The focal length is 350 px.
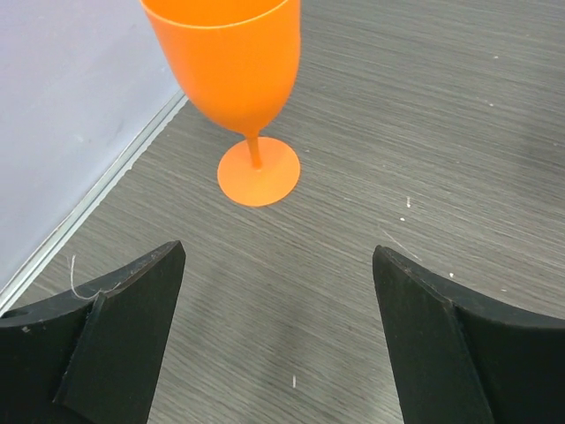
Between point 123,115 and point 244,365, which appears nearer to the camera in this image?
point 244,365

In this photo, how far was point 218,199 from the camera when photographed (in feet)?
0.992

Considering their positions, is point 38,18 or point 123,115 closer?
point 38,18

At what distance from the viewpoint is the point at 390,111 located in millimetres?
338

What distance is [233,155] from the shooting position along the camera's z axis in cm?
32.1

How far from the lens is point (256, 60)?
170 mm

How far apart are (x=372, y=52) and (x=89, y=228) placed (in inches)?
13.34

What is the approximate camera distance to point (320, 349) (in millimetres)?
238

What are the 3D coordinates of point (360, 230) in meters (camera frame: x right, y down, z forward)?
(0.063, 0.014, 0.279)

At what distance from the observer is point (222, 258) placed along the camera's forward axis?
0.275m

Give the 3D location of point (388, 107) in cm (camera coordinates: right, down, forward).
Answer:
(10.5, -10.5, 34.1)

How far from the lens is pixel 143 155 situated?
1.087 feet

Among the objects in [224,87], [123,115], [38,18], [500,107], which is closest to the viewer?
[224,87]

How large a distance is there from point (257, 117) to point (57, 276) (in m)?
0.211

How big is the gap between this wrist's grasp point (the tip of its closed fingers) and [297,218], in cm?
14.0

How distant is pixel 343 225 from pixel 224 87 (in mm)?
150

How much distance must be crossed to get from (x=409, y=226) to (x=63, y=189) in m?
0.332

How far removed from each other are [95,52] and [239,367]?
12.02 inches

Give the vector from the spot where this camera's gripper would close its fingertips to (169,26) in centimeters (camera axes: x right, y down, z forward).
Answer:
(-4.9, -10.2, 0.5)

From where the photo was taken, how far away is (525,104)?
1.087 feet

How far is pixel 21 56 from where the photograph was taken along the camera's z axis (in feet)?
0.870

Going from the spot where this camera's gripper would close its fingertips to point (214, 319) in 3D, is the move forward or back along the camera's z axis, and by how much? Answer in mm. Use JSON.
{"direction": "forward", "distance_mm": 104}

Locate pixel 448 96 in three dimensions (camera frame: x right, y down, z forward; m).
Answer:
(0.165, -0.117, 0.343)

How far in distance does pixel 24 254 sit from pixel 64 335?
338 millimetres

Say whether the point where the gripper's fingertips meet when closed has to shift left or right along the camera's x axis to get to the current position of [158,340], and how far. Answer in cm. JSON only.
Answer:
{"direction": "left", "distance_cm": 4.1}

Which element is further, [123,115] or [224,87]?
[123,115]

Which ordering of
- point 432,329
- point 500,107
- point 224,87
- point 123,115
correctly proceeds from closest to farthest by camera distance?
point 432,329, point 224,87, point 500,107, point 123,115
